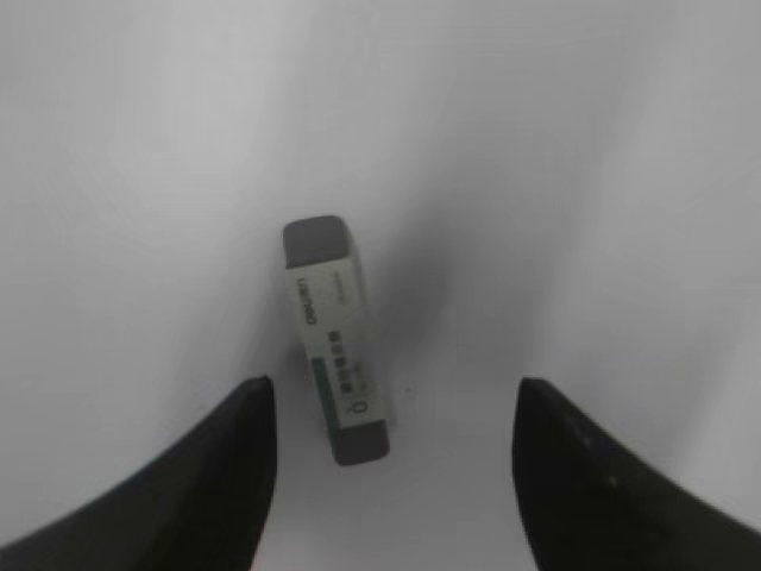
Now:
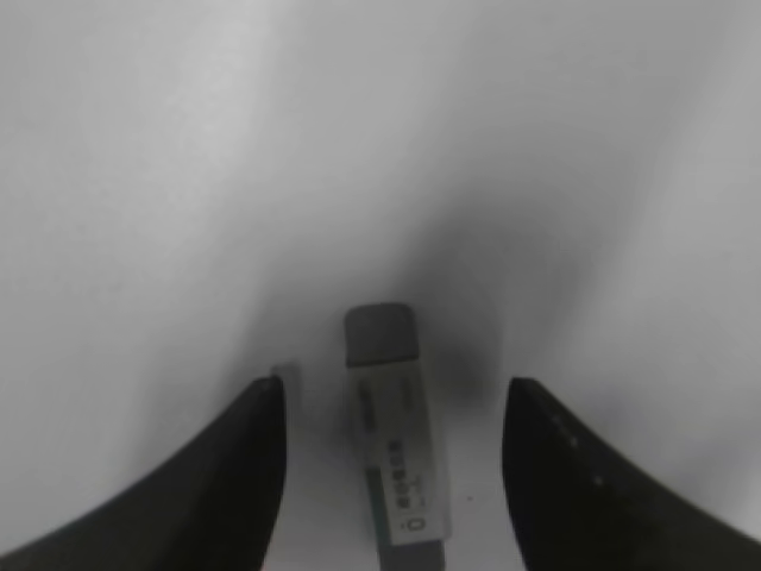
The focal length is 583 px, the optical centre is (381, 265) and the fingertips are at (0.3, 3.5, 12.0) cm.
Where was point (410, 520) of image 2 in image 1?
[354, 404]
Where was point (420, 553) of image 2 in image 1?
[366, 436]
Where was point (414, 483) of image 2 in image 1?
[354, 369]
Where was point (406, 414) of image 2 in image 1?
[341, 307]
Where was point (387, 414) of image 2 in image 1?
[325, 307]
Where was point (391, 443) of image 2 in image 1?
[331, 333]
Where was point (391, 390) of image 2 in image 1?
[326, 286]
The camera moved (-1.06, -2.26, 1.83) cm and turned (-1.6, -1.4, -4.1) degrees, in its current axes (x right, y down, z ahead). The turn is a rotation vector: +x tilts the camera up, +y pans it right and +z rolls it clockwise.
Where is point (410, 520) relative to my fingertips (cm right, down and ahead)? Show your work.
Same point in image 1: (354, 404)
Lens distortion: small
Without the rotation = (354, 404) rotated by (1.6, 1.4, 4.1) degrees = (359, 385)
Parallax in y = 385 - 520 = -135 px
Pixels from centre = 385 - 265 = 120 px
Depth = (focal length × move down - pixels from centre × move ahead) / parallax = (583 × (-2.26) - 120 × 1.83) / (-135) = (-1317.58 - 219.6) / (-135) = -1537.18 / (-135) = 11.4 cm
Right of the camera = (x - centre x) × depth / focal length = (410 - 381) × 11.4 / 583 = 0.6 cm
Down from the camera = (y - centre y) × depth / focal length = (520 - 265) × 11.4 / 583 = 5.0 cm
Offset = (right, down, depth) - fingertips = (0.6, 5.0, 11.4) - (0.3, 3.5, 12.0) = (0.3, 1.5, -0.6) cm
Between the fingers? maybe
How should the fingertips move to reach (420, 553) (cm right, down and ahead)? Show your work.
Same point in image 1: (366, 436)
Lens distortion: small
Without the rotation = (366, 436) rotated by (1.6, 1.4, 4.1) degrees = (369, 417)
Parallax in y = 417 - 553 = -136 px
Pixels from centre = 417 - 265 = 152 px
Depth = (focal length × move down - pixels from centre × move ahead) / parallax = (583 × (-2.26) - 152 × 1.83) / (-136) = (-1317.58 - 278.16) / (-136) = -1595.74 / (-136) = 11.7 cm
Right of the camera = (x - centre x) × depth / focal length = (420 - 381) × 11.7 / 583 = 0.8 cm
Down from the camera = (y - centre y) × depth / focal length = (553 - 265) × 11.7 / 583 = 5.8 cm
Offset = (right, down, depth) - fingertips = (0.8, 5.8, 11.7) - (0.3, 3.5, 12.0) = (0.5, 2.3, -0.3) cm
Between the fingers? no
